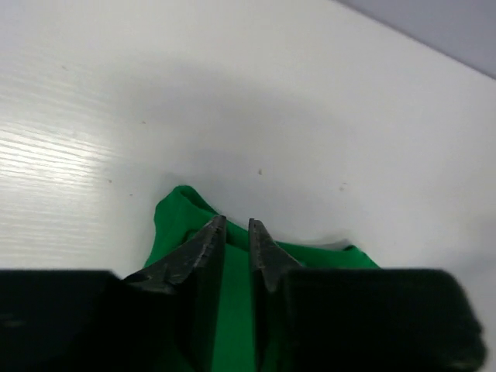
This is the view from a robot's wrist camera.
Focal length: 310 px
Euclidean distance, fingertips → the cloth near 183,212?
approximately 7.6 cm
